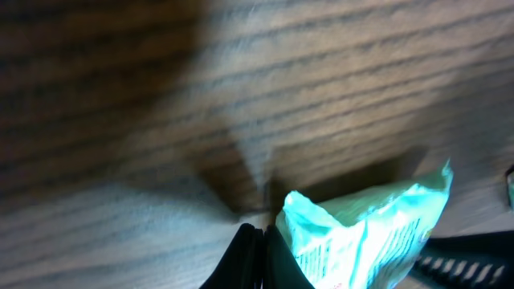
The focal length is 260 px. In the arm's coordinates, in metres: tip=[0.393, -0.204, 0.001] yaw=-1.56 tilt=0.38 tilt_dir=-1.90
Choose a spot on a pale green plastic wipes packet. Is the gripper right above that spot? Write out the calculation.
Pale green plastic wipes packet: pixel (356, 236)
Spot straight below the gripper: (248, 220)
Error right in the picture ≈ 0.034 m
Error up in the picture ≈ 0.002 m
Picture right, in the arm's axes = (cos(yaw), sin(yaw)) = (cos(-1.56), sin(-1.56)) = (0.011, -1.000)
Picture up, in the arm's axes = (-sin(yaw), cos(yaw)) = (1.000, 0.011)
Move = error right × picture right + error up × picture up = 0.034 × (0.011, -1.000) + 0.002 × (1.000, 0.011) = (0.002, -0.034) m
Goal = tip + move = (0.393, -0.204) + (0.002, -0.034) = (0.395, -0.238) m
Distance to move = √(0.002² + (-0.034)²) = 0.034 m
Lined up (within 0.02 m)? 0.034 ≥ 0.02, so no
